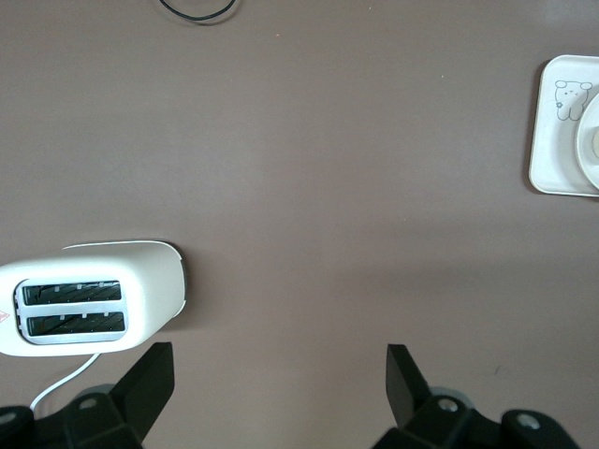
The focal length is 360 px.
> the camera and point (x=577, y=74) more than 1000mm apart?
No
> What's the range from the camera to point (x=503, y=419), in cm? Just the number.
10.1
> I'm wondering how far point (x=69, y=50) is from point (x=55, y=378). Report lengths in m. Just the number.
0.559
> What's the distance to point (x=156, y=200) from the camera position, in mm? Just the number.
608
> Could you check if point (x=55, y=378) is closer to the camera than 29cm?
No
